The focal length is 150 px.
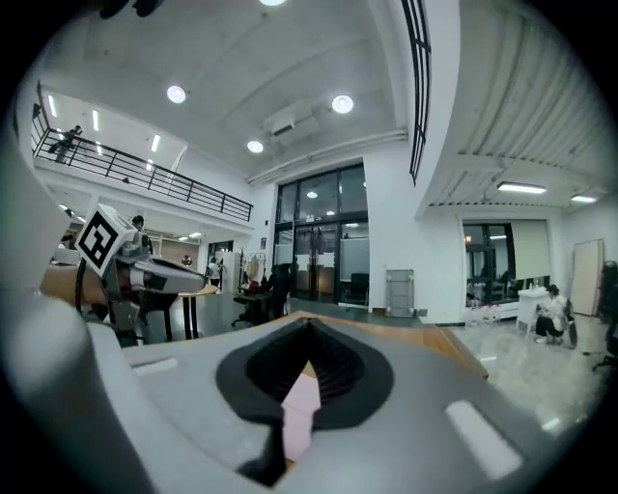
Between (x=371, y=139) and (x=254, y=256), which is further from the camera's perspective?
(x=254, y=256)

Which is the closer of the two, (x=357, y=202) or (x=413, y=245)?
(x=413, y=245)

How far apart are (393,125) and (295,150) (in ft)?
11.39

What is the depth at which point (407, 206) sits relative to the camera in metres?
3.29

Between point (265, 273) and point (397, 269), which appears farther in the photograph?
point (265, 273)

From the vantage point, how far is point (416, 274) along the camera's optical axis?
298.4 cm

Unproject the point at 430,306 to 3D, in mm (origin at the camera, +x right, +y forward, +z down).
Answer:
(2802, 2695, 1371)

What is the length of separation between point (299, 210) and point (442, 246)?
4.60m

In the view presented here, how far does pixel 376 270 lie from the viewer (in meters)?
3.50

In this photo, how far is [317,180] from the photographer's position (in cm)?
516.7

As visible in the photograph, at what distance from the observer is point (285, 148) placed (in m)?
4.89

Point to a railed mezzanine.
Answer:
(144, 178)

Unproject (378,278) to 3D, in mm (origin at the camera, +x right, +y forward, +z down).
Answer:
(1712, 3443, 774)

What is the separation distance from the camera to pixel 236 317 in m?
2.69

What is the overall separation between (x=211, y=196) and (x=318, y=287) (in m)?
4.92

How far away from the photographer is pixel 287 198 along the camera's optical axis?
5.76 metres

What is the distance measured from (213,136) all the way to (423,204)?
666.6 cm

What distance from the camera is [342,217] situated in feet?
14.52
